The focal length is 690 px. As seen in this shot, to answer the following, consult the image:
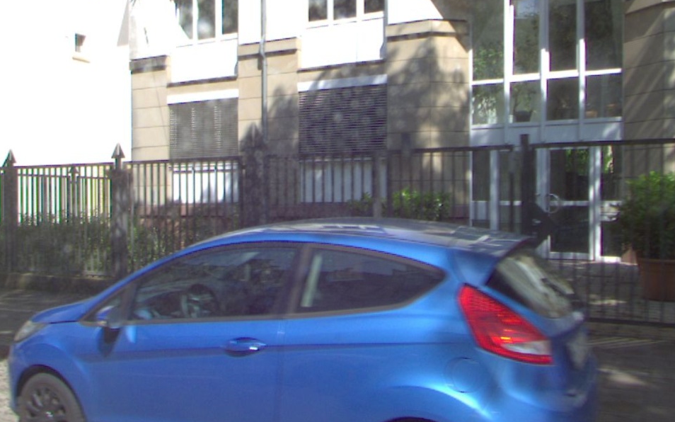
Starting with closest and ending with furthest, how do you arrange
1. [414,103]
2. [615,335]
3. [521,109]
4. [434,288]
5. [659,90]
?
[434,288], [615,335], [659,90], [414,103], [521,109]

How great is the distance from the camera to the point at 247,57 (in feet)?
53.4

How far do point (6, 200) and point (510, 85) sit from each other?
991cm

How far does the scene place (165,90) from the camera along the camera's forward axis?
17.3m

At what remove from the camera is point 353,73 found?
15.1 meters

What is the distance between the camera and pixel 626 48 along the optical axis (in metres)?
13.3

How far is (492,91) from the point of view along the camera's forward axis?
15002 millimetres

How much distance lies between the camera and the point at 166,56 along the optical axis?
17.3m

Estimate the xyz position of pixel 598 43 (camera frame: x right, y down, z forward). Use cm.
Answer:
(737, -457, 2034)

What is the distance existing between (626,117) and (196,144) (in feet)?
31.5

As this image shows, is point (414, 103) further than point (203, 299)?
Yes

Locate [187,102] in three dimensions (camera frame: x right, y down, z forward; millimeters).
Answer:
(-3749, -2613, 17068)

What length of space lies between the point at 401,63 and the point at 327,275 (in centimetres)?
1146

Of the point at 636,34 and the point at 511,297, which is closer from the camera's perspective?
the point at 511,297

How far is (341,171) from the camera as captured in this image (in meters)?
15.4

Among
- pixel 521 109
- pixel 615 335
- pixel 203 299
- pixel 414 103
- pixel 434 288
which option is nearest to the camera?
pixel 434 288

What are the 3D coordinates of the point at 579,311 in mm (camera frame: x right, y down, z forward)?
(1206, 483, 3604)

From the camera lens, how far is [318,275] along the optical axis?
3685 millimetres

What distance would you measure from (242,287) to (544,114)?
33.7 ft

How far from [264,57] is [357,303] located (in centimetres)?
1256

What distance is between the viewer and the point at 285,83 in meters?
15.9

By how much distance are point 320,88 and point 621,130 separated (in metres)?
6.14
